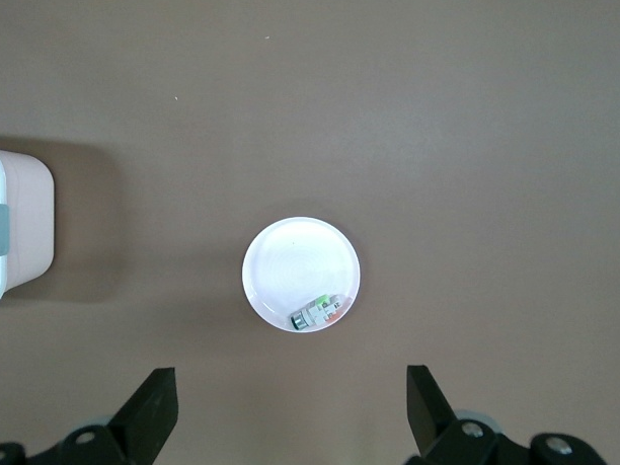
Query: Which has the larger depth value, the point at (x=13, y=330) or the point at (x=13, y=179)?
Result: The point at (x=13, y=330).
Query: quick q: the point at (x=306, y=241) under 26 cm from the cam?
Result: No.
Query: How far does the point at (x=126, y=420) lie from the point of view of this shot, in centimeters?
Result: Approx. 12 cm.
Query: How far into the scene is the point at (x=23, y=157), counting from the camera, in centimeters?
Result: Approx. 58 cm.
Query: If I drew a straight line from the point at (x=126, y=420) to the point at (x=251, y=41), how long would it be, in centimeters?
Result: Approx. 59 cm.
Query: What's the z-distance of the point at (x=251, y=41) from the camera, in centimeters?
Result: Approx. 59 cm.
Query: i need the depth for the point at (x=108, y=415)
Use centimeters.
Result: Approx. 67 cm.
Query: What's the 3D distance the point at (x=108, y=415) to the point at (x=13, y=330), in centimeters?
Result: Approx. 21 cm.
